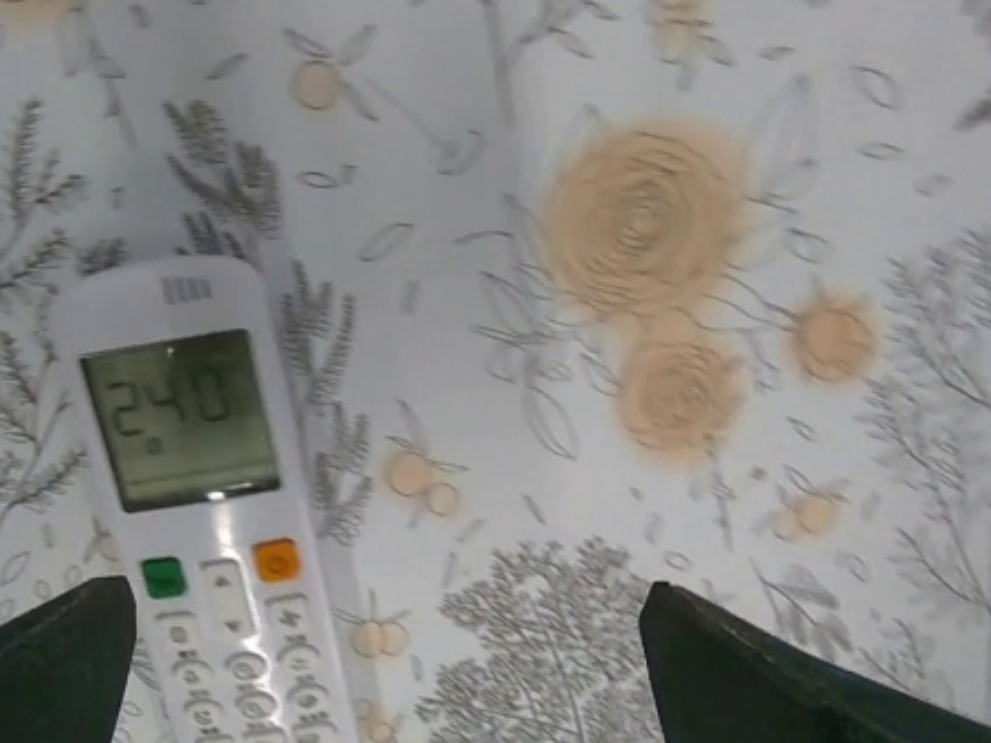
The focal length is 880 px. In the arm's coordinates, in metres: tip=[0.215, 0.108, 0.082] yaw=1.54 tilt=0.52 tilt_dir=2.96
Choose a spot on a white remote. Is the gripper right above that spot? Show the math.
White remote: pixel (168, 345)
Going straight down, the gripper lands at: (368, 470)
Offset right in the picture: about -0.042 m
Offset up in the picture: about 0.036 m
Picture right, in the arm's axes = (cos(yaw), sin(yaw)) = (cos(1.54), sin(1.54)) = (0.031, 1.000)
Picture up, in the arm's axes = (-sin(yaw), cos(yaw)) = (-1.000, 0.031)
Move = offset right * picture right + offset up * picture up = -0.042 * (0.031, 1.000) + 0.036 * (-1.000, 0.031) = (-0.037, -0.041) m
Goal = tip + move = (0.215, 0.108) + (-0.037, -0.041) = (0.178, 0.067) m
Distance to move = sqrt((-0.037)^2 + (-0.041)^2) = 0.055 m
Lined up (within 0.02 m)? 0.055 >= 0.02, so no
